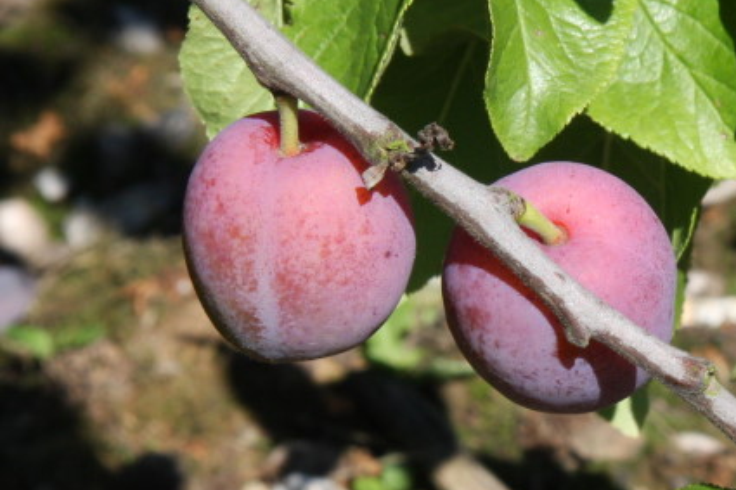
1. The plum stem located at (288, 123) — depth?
about 32.9 centimetres
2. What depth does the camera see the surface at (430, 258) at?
about 44.3 centimetres
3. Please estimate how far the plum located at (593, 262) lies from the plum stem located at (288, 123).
about 6.3 centimetres
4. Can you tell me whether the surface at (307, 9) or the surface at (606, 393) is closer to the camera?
the surface at (606, 393)
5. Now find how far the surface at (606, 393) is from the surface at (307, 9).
about 11.4 centimetres
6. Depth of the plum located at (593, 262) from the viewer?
about 33.1 centimetres
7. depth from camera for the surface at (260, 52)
about 32.1 centimetres
